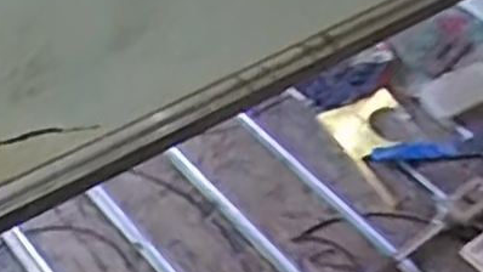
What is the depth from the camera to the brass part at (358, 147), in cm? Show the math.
Edge pixels: (320, 112), (395, 205)
Real size across the line of sight ≈ 13.0 cm
Size in the image = √((395 - 320)² + (205 - 112)²) = 119 px
Focal length ≈ 820 px
Depth = focal length · real size / size in the image = 820 · 13.0 / 119 = 89.6 cm
